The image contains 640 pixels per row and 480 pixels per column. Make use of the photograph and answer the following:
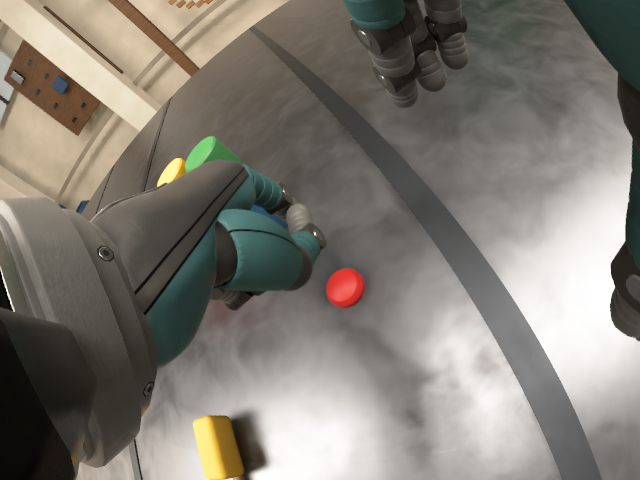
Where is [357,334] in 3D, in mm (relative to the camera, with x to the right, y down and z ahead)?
(28, 71, 204)

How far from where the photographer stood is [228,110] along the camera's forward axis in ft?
1.771

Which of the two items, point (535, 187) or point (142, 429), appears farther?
point (142, 429)

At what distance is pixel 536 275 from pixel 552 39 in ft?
1.057

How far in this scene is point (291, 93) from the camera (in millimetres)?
426

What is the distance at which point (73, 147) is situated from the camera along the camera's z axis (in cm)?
285.0

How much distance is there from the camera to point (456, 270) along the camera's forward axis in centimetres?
18.3

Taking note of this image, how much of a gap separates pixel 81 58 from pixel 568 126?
379.9 centimetres

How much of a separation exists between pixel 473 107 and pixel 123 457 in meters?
0.661

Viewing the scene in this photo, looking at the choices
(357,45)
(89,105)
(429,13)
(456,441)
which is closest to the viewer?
(429,13)

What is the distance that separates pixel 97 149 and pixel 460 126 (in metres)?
4.536

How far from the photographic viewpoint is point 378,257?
224 millimetres

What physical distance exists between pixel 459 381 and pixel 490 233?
0.350 feet

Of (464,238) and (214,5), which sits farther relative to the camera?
(214,5)

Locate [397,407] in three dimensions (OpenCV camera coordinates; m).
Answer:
(0.053, 0.114, 0.165)

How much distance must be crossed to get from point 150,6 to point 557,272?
3928 mm

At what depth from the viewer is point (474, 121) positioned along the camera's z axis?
22.8 centimetres

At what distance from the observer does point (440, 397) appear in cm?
15.4

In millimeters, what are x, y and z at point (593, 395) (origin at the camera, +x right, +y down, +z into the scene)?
(170, 97, 98)

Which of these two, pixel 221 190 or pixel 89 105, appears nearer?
pixel 221 190

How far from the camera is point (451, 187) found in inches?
8.46

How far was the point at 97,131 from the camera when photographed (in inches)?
107.16

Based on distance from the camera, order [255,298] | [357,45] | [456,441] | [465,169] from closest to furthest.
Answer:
[456,441], [465,169], [255,298], [357,45]
